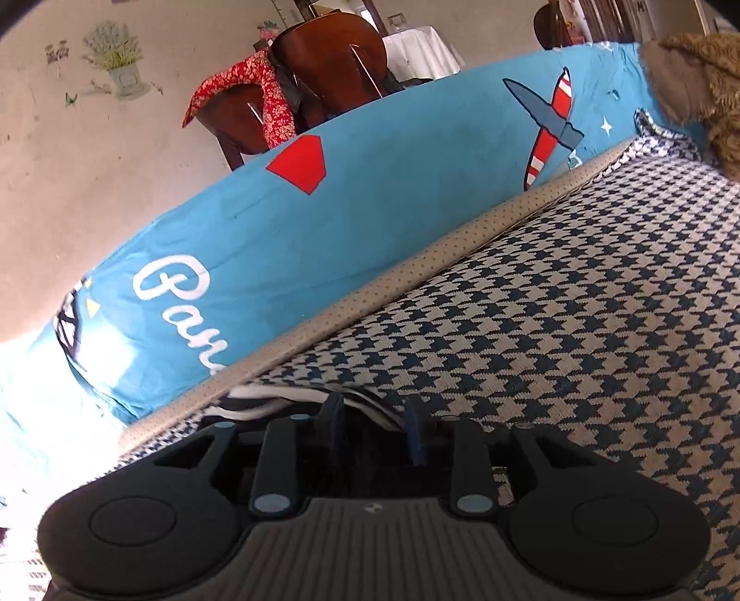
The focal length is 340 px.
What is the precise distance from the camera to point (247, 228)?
312mm

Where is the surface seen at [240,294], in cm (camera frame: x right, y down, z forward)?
(-13.2, -2.7, 32.5)

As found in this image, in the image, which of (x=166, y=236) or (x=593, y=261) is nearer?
(x=593, y=261)

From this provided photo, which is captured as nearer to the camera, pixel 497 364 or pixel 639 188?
pixel 497 364

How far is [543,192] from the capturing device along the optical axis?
342 mm

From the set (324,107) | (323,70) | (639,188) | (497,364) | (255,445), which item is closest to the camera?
(255,445)

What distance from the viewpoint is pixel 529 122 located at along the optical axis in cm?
33.8

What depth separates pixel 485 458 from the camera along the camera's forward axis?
7.1cm

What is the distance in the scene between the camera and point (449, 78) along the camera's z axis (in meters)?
0.32

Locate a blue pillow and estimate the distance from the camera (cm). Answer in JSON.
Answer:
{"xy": [370, 194], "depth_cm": 32.8}

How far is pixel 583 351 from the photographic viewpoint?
0.20 metres

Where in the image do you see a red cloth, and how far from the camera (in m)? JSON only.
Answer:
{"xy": [245, 79], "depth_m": 0.834}

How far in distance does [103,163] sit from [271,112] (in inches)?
25.29

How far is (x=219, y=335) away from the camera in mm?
333

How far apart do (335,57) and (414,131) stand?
2.445 ft

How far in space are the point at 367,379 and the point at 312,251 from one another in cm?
14.3

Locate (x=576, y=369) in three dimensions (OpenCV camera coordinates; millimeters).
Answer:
(133, 32, 196)

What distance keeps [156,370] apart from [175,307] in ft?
0.25

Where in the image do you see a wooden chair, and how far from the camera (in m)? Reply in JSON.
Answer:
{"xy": [324, 60], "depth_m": 0.793}

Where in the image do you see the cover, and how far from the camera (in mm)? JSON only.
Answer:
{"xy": [578, 324], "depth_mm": 217}

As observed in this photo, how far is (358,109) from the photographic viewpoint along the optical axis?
318 millimetres
